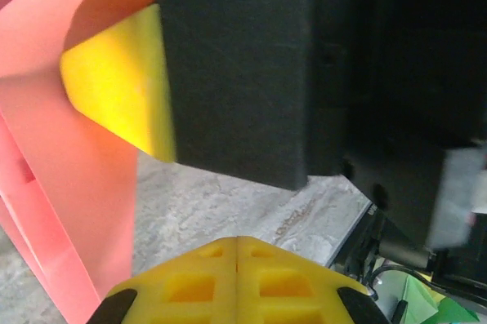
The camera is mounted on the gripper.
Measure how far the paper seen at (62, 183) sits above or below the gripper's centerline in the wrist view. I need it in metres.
Up by 0.016 m.

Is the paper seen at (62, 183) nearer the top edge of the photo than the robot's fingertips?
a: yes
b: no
a

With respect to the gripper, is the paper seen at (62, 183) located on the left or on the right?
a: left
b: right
a

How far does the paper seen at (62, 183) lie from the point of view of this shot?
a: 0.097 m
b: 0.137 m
a

